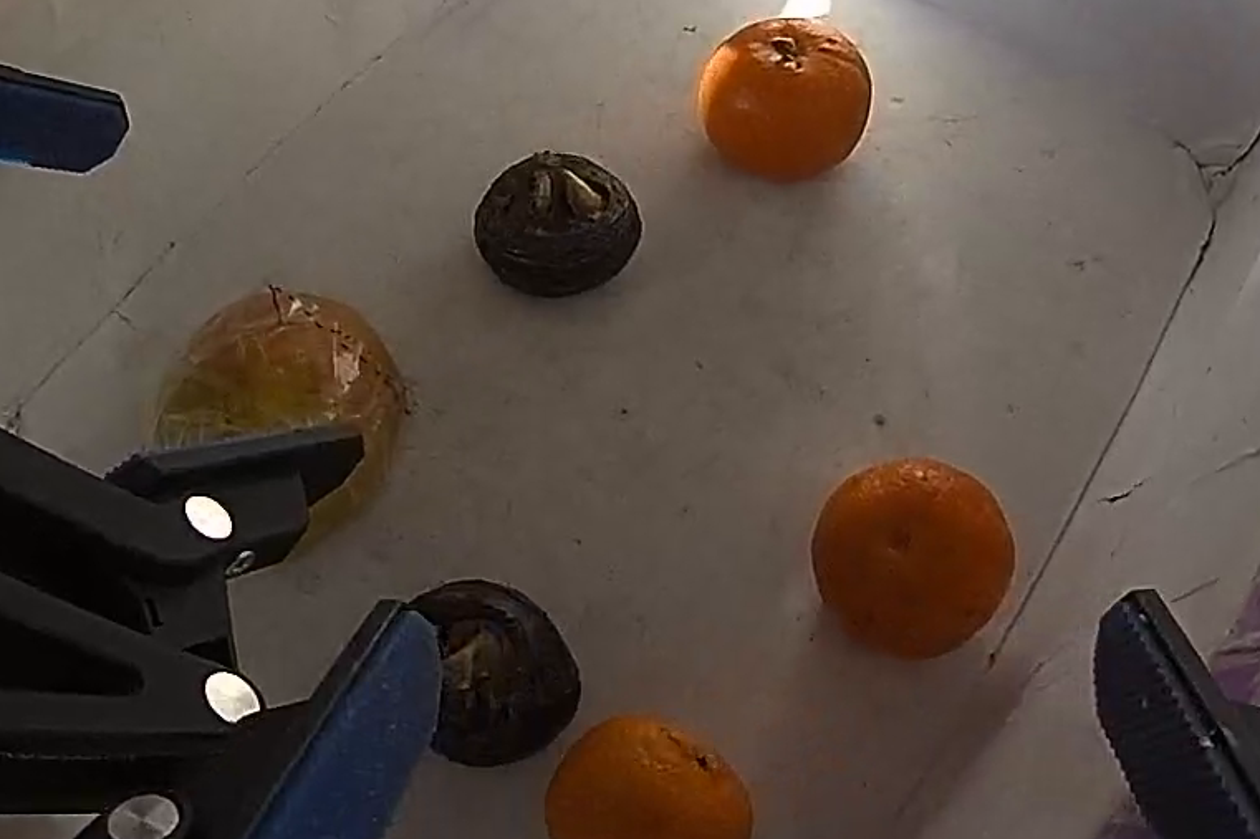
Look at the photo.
Operator: If the robot picked up the small orange @ (x=780, y=100), which horizontal direction would it need to carry it to reach the small dark fruit @ (x=514, y=689)?
Robot: left
Operator: Is the small orange @ (x=780, y=100) small enough across to fit between gripper fingers set to 4 in? Answer yes or no.
Robot: Yes
Operator: Starting from the small dark fruit @ (x=514, y=689), which way in the image do you go to reach the small orange @ (x=780, y=100): up or down?
Robot: up
